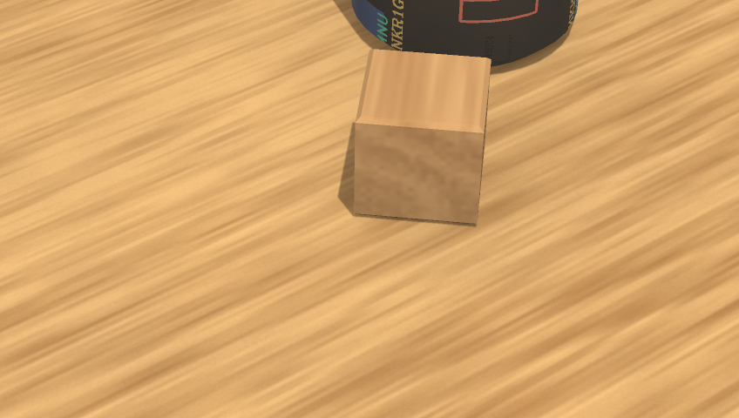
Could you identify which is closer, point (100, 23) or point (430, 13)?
point (430, 13)

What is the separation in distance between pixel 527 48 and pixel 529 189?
5.7cm

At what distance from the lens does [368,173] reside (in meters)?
0.443

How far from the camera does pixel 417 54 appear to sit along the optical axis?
45.4 centimetres

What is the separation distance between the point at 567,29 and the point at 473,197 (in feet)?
0.305

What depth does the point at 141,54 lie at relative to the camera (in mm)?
511

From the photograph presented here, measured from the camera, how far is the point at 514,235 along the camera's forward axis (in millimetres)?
448

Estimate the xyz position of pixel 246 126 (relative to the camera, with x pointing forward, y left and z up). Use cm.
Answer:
(48.4, 3.6, 2.4)

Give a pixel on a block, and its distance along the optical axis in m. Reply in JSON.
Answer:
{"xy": [421, 136], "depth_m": 0.433}

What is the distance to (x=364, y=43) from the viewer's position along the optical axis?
517 millimetres

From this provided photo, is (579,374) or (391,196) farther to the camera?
(391,196)

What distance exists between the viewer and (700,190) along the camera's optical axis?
46.4cm

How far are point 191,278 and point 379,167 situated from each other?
0.188 feet

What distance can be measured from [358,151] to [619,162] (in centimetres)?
8.2

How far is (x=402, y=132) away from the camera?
0.433 metres

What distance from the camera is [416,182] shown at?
443mm

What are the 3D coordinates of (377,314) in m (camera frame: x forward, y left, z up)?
(0.424, -0.002, -0.027)

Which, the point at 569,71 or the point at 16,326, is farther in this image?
the point at 569,71
